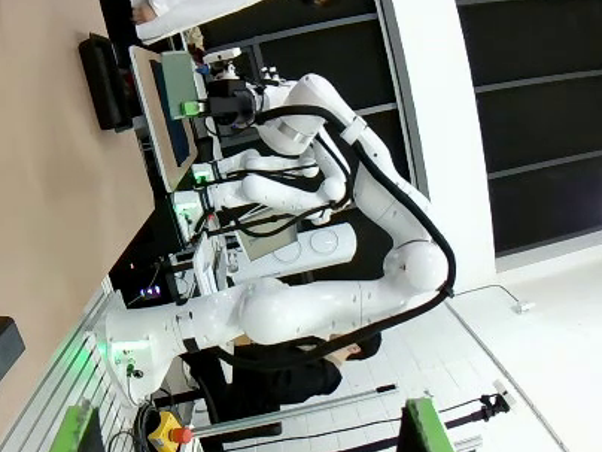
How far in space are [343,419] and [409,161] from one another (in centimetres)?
261.5

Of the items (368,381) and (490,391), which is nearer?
(490,391)

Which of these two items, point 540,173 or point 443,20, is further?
point 540,173

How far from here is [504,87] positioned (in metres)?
5.073

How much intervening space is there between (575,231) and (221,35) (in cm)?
434.1

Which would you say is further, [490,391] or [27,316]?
[490,391]

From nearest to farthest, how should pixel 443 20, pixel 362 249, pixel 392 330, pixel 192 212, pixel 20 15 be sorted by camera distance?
1. pixel 20 15
2. pixel 192 212
3. pixel 443 20
4. pixel 392 330
5. pixel 362 249

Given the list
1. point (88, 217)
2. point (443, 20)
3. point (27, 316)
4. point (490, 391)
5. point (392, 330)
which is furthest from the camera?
point (392, 330)

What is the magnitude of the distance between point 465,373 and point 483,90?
8.994 ft

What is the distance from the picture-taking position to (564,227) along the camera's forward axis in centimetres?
559.3

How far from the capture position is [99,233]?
0.767 metres

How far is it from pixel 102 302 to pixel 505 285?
4.874 metres

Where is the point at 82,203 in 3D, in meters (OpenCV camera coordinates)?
(-0.309, -0.035, 0.726)

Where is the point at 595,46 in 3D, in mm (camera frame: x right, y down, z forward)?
(3177, -1945, 5011)

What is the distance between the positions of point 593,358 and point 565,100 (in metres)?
2.797

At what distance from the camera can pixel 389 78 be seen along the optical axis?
5.085 m

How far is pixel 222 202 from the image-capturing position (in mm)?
2226

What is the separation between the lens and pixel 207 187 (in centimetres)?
223.4

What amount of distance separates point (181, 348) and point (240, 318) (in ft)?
0.504

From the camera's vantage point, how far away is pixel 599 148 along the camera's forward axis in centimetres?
534.8

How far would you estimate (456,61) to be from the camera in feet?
15.618

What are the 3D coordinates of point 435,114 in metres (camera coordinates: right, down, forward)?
(1.262, -1.045, 4.875)

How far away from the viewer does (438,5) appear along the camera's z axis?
459.6 cm
